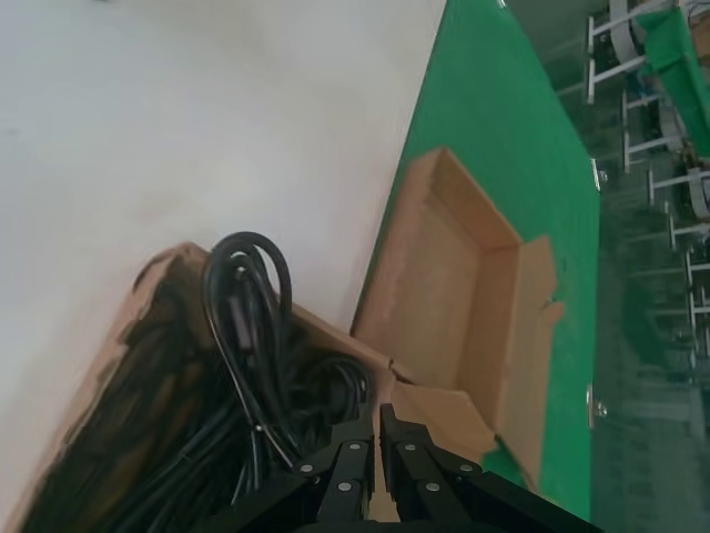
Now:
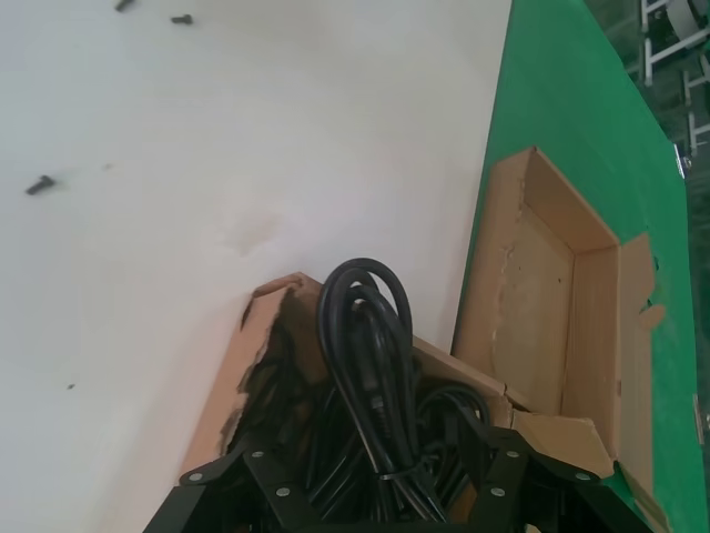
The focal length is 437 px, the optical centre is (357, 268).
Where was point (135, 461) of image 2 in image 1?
[16, 407]
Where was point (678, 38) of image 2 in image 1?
[619, 61]
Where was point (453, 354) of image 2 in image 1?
[351, 333]
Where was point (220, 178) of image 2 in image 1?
[125, 150]
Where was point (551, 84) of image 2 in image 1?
[476, 92]
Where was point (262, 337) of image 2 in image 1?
[146, 296]
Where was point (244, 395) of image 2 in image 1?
[124, 347]
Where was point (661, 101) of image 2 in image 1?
[601, 120]
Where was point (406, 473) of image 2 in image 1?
[276, 425]
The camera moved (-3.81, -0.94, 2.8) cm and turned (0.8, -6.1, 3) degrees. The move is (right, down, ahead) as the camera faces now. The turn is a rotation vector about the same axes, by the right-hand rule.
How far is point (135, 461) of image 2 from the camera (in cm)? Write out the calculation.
In image 1: (16, 407)
Lens distortion: small
With the camera's turn undone = (16, 407) rotated by (-0.8, 6.1, -3) degrees = (91, 419)
Parallax in x = 91 - 135 = -44 px
Pixels from centre = 91 - 357 = -266 px
Depth = (focal length * move right - pixels from centre * move ahead) / parallax = (437 * (-3.81) - (-266) * 2.8) / (-44) = (-1664.97 - (-744.8)) / (-44) = -920.17 / (-44) = 20.9 cm
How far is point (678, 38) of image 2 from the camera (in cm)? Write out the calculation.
In image 1: (619, 61)
Lens distortion: small
With the camera's turn undone = (619, 61) rotated by (-0.8, 6.1, -3) degrees = (672, 38)
Parallax in x = 672 - 678 = -6 px, too small to triangulate
Depth ~ 375.8 cm
